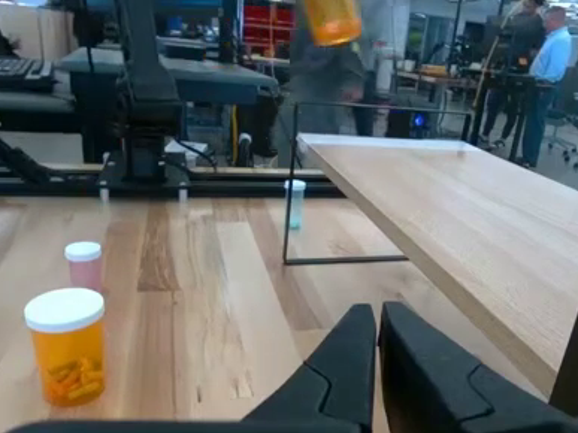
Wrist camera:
Operator: Is it left or right that the white cap at pixel 61,311 needs to move in order to be horizontally centred in the image?
a. right
b. left
Robot: a
Operator: Which vertical direction in the frame gets the white cap at pixel 61,311 over to the orange bottle at pixel 330,2?
a. up
b. down
Robot: a
Operator: With the white cap at pixel 61,311 as the goal, is the required motion of the orange bottle at pixel 330,2 to the left or to the right in the image?
a. left
b. right
Robot: a
